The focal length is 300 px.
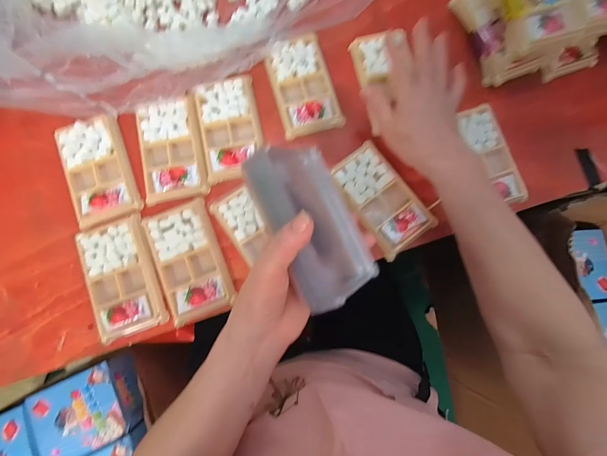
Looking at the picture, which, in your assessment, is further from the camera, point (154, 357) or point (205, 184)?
point (154, 357)

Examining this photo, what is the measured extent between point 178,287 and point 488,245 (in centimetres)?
34.5

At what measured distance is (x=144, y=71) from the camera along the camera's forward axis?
0.36 meters

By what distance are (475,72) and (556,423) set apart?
1.363 ft

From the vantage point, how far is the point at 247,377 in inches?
10.40

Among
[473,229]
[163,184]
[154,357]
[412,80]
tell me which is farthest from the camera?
[154,357]

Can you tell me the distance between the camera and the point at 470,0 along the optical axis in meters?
0.41

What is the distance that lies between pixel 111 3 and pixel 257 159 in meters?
0.36

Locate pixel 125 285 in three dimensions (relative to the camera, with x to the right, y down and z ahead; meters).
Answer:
(-0.216, 0.069, 0.363)

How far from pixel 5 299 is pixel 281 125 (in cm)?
40.2

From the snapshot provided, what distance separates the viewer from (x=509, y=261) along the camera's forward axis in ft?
0.94

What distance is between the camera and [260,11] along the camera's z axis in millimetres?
418

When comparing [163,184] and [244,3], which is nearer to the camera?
[163,184]

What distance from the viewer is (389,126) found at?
1.112 ft

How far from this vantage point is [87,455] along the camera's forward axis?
0.58 meters

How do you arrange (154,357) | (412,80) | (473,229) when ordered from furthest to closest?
(154,357) > (412,80) > (473,229)

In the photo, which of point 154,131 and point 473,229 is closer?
point 473,229

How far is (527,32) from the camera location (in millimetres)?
361

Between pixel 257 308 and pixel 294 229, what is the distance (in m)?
0.08

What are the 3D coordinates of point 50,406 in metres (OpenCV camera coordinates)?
(-0.498, 0.351, 0.591)

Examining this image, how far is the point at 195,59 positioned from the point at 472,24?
14.94 inches

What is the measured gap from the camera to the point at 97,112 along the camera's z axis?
1.281 feet

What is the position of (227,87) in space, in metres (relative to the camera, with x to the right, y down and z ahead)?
(-0.101, -0.187, 0.398)
